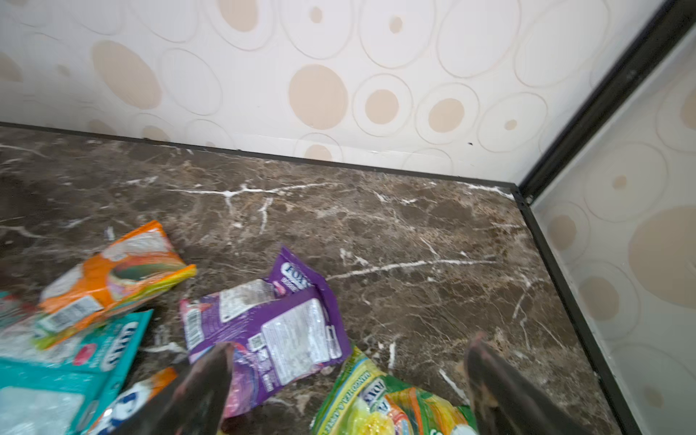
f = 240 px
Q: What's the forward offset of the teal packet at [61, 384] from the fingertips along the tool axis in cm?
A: 6.6 cm
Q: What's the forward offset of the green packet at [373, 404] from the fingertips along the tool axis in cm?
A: 6.3 cm
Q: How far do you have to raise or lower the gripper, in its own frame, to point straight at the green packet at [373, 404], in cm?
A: 15.1 cm down
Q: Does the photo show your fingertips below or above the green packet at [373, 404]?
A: above
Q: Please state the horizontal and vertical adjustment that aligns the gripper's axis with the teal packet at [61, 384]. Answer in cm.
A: 25.4 cm left, 13.3 cm down
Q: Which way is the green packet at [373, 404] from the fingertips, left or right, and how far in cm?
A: 2.3 cm right
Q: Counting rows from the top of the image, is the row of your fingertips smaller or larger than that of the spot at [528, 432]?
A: smaller
